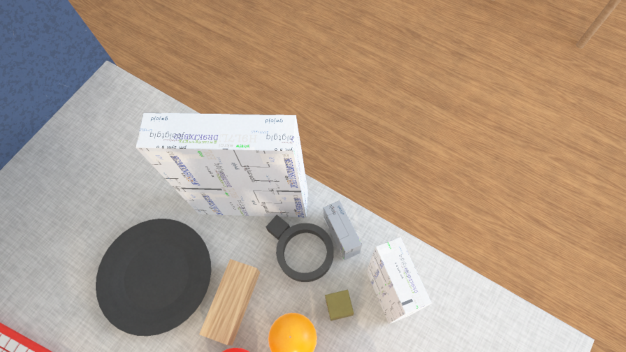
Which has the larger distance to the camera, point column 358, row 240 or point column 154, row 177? Point column 154, row 177.
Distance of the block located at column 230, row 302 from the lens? ~704 mm.
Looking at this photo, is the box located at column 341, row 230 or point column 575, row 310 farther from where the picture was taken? Point column 575, row 310.
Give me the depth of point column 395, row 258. ~578 mm.
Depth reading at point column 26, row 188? ~843 mm.
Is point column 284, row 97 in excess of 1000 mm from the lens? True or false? True.
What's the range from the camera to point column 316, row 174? ~1490 mm.
